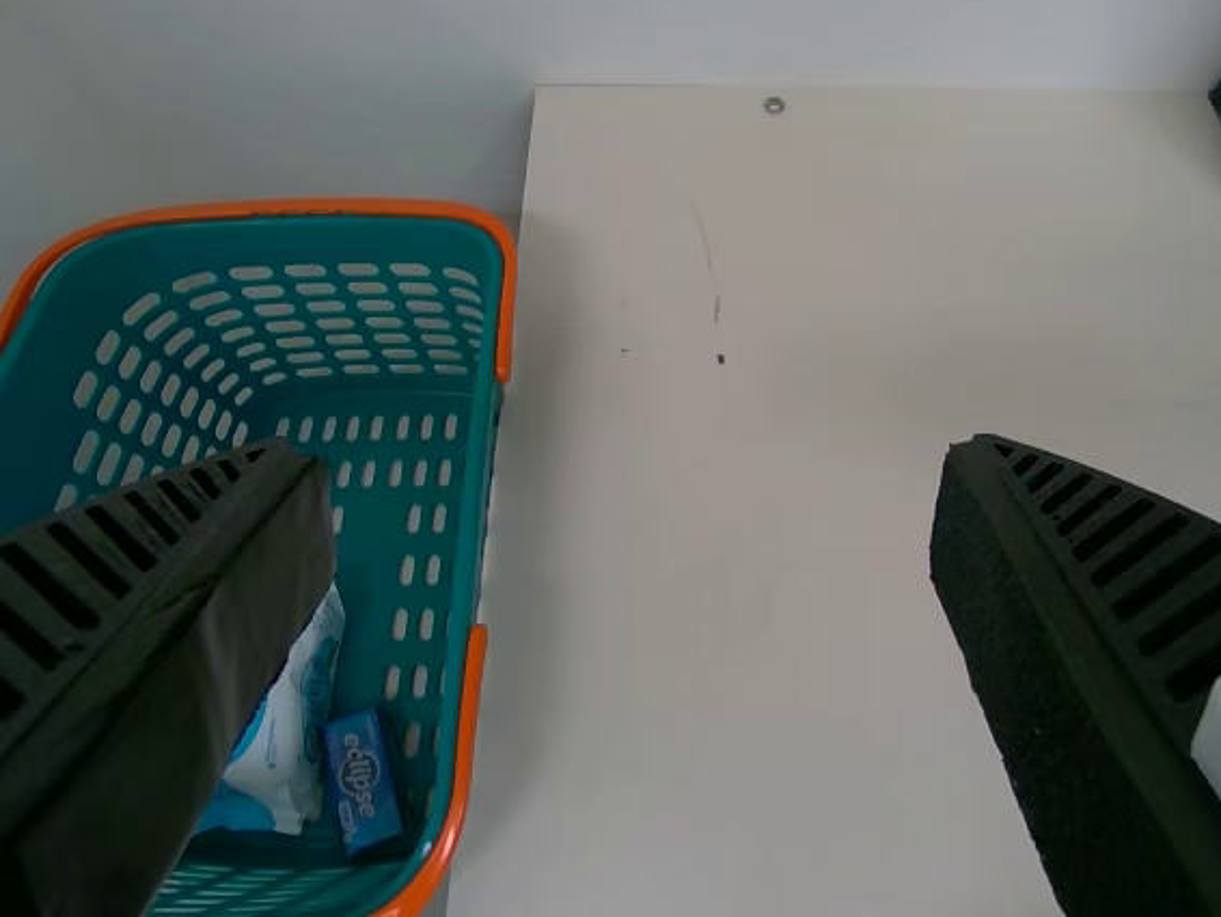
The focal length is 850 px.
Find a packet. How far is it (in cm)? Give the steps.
Position in the image: (363, 779)
Opposite edges: (343, 716), (372, 847)
Apparent size = sqrt((372 - 343)**2 + (847 - 716)**2) = 134 px
Physical size ~ 7.7 cm
Distance from the camera = focal length * physical size / apparent size = 850 * 7.7 / 134 = 48.8 cm
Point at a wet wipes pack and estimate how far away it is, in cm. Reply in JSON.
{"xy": [292, 734], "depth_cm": 49.3}
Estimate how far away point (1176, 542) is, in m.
0.087
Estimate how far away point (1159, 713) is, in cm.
7.0
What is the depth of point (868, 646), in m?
0.426
